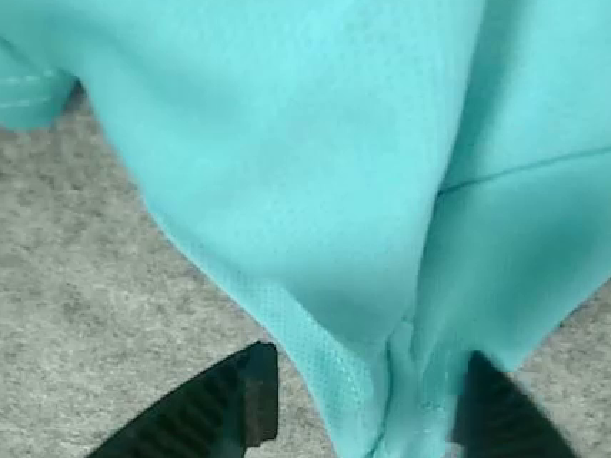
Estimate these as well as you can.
(1) Not the pixel distance, the real one: how far is the point at [36, 390] from the point at [546, 328] in centimetres? Roughly is fine. Answer in JSON.
Solution: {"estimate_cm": 13}
(2) Note to self: check how much farther the point at [44, 290] is from the camera than the point at [189, 445]. I need it in centimetres. Roughly is fine. Answer in JSON.
Solution: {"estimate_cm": 5}
(3) For the log: distance between the point at [44, 290] and the point at [43, 367] in centimetres? Roughly is fine. Answer in JSON.
Solution: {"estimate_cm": 3}
(4) camera to the point at [59, 290] distance pls
I need it in centimetres. Roughly is fine. Answer in JSON.
Solution: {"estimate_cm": 15}
(5) i need the depth for the point at [546, 328]
I need it in centimetres. Roughly is fine. Answer in JSON.
Solution: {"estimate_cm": 13}
